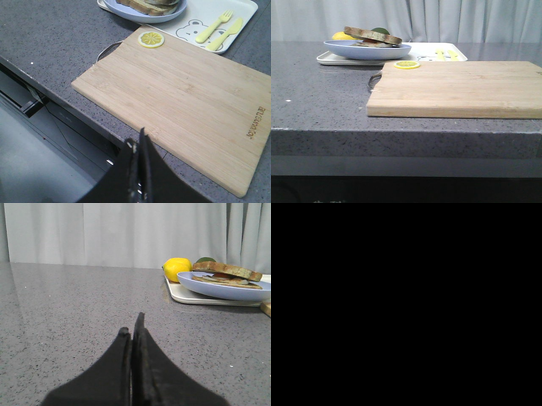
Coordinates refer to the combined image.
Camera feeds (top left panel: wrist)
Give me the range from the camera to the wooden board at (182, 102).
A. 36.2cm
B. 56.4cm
A.
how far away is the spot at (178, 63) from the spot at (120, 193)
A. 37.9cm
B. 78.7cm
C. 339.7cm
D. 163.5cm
A.
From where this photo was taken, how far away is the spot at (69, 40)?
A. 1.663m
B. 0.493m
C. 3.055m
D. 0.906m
B.
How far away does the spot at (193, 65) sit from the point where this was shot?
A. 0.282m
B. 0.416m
B.
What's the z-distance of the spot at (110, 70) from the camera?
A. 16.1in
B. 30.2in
A.
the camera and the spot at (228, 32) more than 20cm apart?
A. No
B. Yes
B.
